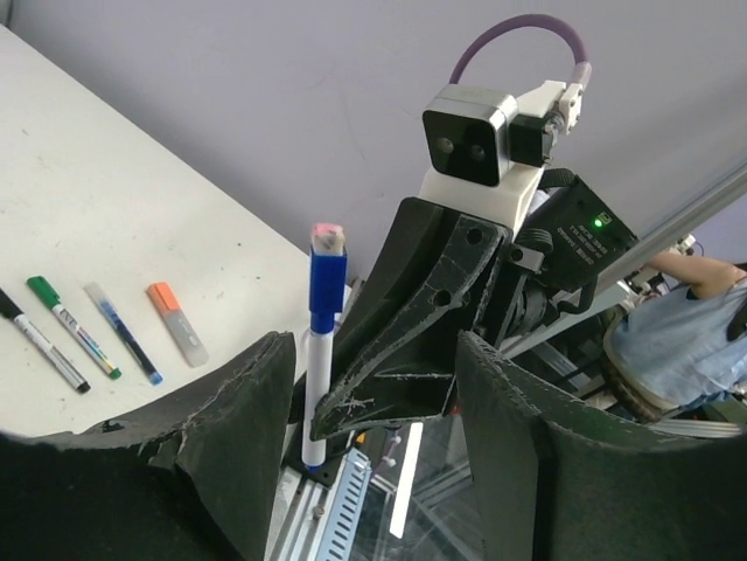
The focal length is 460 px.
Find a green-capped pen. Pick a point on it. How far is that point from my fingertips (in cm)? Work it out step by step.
Where the fingertips would meet: at (374, 340), depth: about 14.9 cm
Green-capped pen: at (42, 289), depth: about 47.5 cm
Forward = object depth - fingertip depth = 47.5 - 14.9 = 32.6 cm
Right of the fingertips: about -34.8 cm
Down from the fingertips: about -1.4 cm
Distance = sqrt(forward^2 + right^2 + down^2) = sqrt(32.6^2 + (-34.8)^2 + (-1.4)^2) = 47.7 cm
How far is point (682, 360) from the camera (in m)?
1.63
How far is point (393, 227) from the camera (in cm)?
23.4
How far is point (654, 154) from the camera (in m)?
0.63
